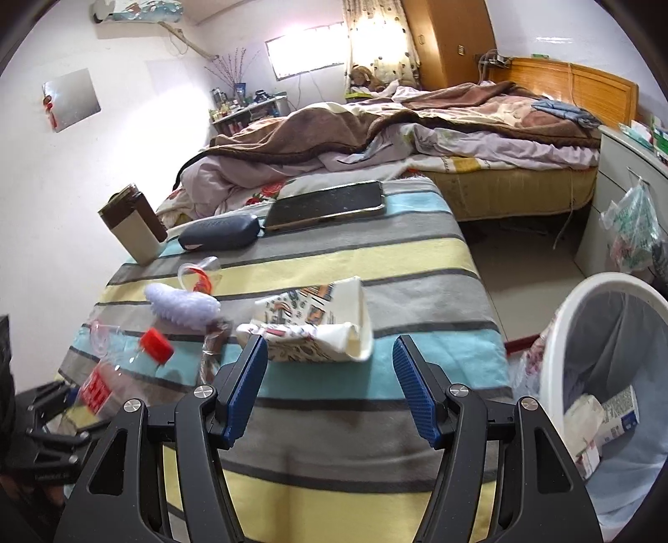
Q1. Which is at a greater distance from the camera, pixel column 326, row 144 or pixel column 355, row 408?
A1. pixel column 326, row 144

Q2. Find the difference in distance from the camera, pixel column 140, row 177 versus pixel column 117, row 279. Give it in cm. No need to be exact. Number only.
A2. 92

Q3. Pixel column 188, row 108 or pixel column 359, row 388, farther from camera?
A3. pixel column 188, row 108

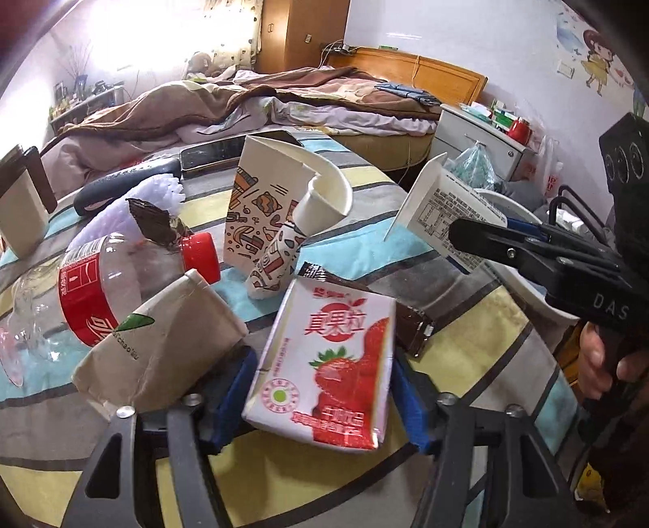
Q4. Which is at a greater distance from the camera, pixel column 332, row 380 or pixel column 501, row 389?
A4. pixel column 501, row 389

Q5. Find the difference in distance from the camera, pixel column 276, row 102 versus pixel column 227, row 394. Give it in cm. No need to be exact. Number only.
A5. 55

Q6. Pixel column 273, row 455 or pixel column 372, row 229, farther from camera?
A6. pixel column 372, row 229

